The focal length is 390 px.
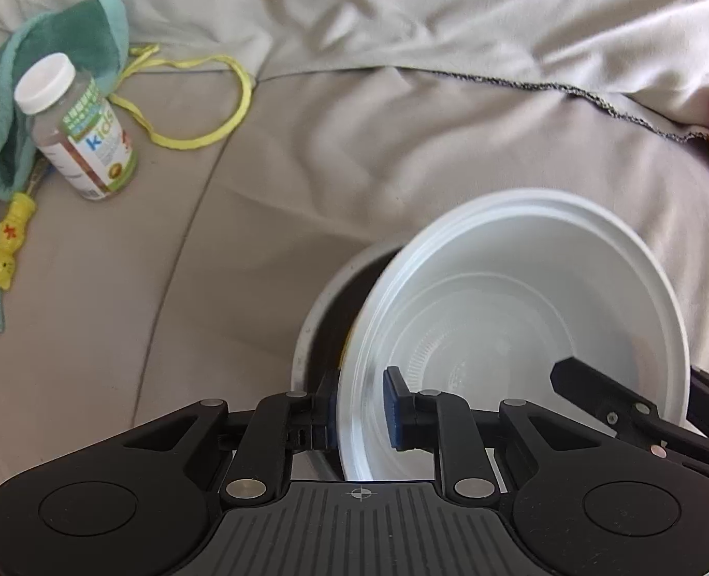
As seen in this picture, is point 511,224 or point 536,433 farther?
point 511,224

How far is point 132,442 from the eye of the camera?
0.071 m

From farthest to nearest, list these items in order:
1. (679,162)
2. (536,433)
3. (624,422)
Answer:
(679,162), (624,422), (536,433)

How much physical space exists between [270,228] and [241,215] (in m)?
0.036

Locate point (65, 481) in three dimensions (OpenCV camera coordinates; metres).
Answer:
(-0.055, 0.037, 0.051)

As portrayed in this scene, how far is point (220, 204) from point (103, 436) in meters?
0.242

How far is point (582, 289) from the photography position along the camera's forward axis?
142mm

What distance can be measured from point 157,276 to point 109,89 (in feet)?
0.957

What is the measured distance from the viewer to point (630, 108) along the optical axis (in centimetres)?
33.6

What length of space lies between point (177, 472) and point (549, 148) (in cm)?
37.4

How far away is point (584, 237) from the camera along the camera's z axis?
129 mm

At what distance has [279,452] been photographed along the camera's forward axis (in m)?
0.072

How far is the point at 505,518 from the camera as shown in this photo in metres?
0.052

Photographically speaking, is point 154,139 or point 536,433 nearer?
point 536,433

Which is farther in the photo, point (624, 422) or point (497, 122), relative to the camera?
point (497, 122)

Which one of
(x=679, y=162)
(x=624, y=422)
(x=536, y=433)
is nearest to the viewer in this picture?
(x=536, y=433)

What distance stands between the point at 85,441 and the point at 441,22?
55.4 centimetres

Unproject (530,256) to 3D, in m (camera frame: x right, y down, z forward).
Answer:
(0.070, -0.012, 0.143)

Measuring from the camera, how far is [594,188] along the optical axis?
30.0 cm

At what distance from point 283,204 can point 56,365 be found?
0.902 ft

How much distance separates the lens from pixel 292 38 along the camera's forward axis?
406mm

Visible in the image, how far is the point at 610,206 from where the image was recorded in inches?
11.55

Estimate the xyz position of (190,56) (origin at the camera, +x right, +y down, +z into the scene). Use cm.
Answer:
(-21.8, -30.4, 41.3)
